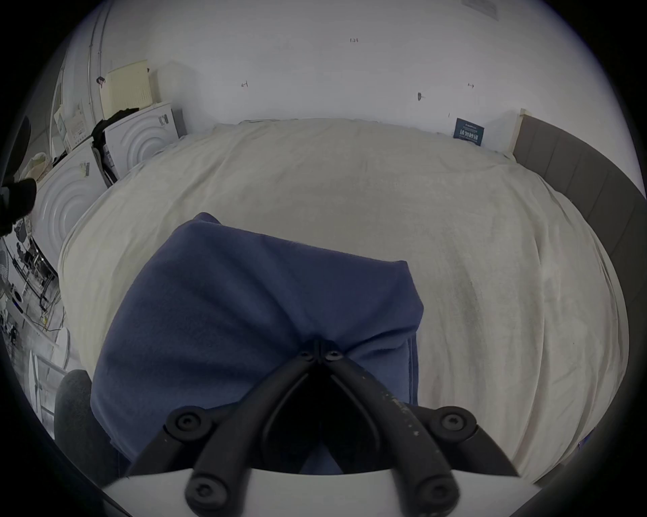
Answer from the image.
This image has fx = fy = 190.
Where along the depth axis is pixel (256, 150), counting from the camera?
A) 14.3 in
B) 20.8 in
A
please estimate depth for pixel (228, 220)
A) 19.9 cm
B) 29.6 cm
A
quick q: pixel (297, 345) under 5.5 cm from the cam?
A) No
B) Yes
A
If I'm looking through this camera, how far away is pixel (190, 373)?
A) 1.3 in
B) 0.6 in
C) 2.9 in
C
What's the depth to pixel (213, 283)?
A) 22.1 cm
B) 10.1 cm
B
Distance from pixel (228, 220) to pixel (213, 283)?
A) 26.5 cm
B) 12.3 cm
B
